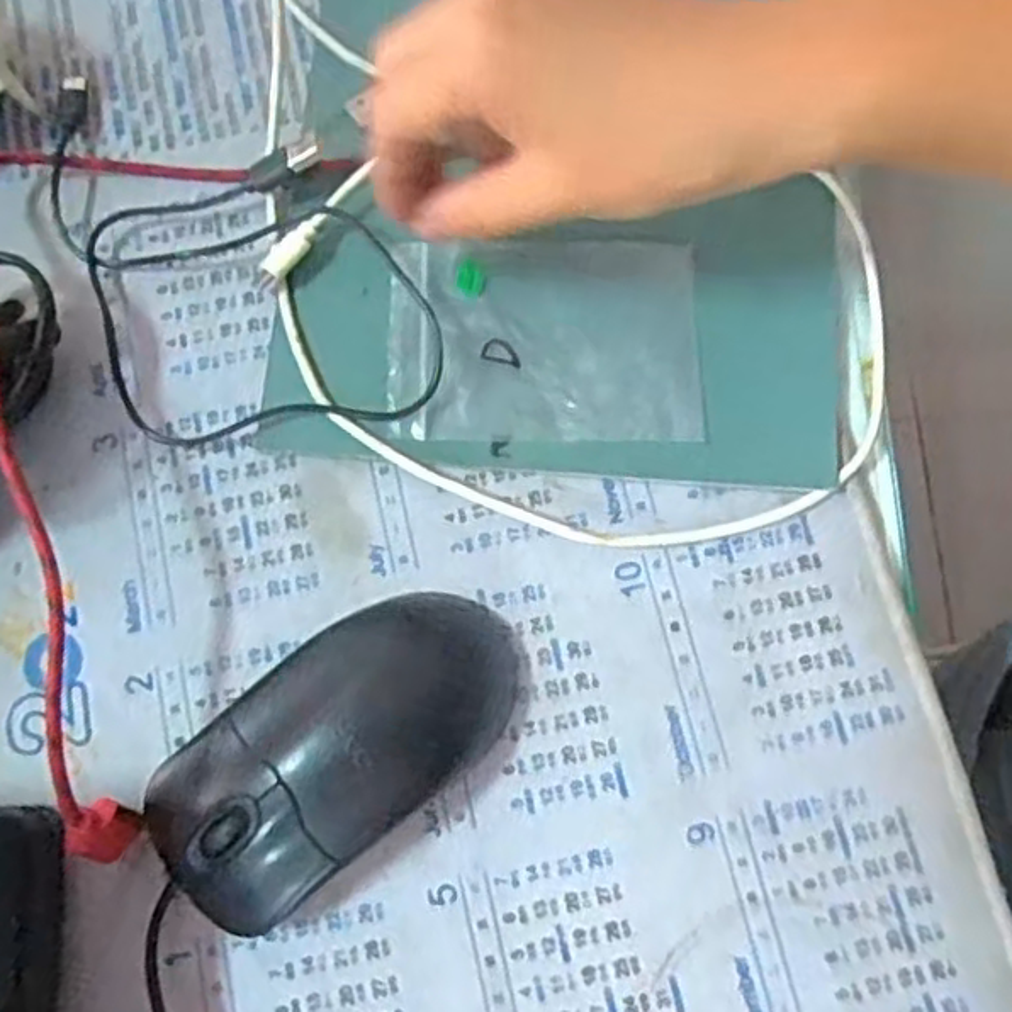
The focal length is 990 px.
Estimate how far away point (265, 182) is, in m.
0.329
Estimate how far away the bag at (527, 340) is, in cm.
32.6
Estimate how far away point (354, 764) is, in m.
0.269
